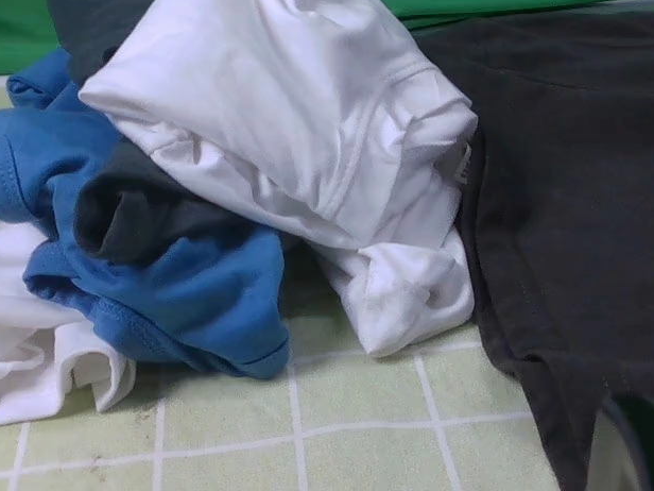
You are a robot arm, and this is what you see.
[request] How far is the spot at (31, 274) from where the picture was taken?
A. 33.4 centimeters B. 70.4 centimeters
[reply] A.
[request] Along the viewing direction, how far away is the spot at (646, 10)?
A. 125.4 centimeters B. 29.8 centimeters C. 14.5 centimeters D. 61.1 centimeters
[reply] D.
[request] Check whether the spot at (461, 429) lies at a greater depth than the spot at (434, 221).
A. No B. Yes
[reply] A.
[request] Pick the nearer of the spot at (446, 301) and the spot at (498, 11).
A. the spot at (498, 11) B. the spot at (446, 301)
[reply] B.
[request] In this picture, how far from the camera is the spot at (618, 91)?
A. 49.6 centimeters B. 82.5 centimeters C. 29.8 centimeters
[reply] A.
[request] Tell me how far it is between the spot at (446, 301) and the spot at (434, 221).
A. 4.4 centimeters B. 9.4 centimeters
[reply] A.
